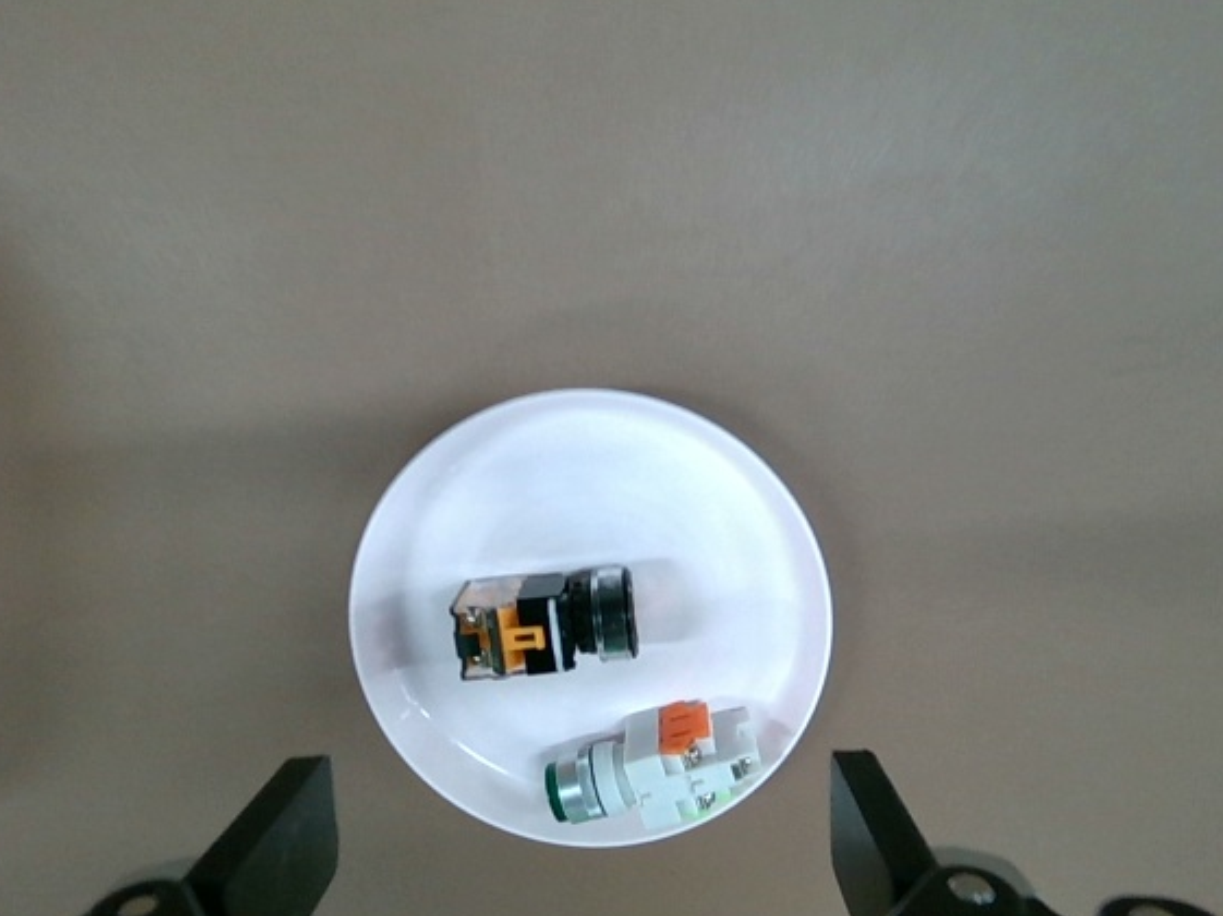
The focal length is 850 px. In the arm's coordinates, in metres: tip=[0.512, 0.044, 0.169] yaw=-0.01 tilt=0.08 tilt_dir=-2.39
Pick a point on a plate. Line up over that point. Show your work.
Plate: at (572, 478)
Where the gripper would land: (630, 539)
Gap right in the image: about -0.022 m
Gap up in the image: about 0.025 m
Image right, in the arm's axes = (cos(yaw), sin(yaw)) = (cos(-0.01), sin(-0.01)) = (1.000, -0.010)
Image up, in the arm's axes = (-sin(yaw), cos(yaw)) = (0.010, 1.000)
Move = gap right * image right + gap up * image up = -0.022 * (1.000, -0.010) + 0.025 * (0.010, 1.000) = (-0.022, 0.025) m
Goal = tip + move = (0.512, 0.044) + (-0.022, 0.025) = (0.490, 0.069) m
Length of the move = sqrt((-0.022)^2 + 0.025^2) = 0.033 m
Lined up to begin with (within 0.02 m)? 0.033 >= 0.02, so no
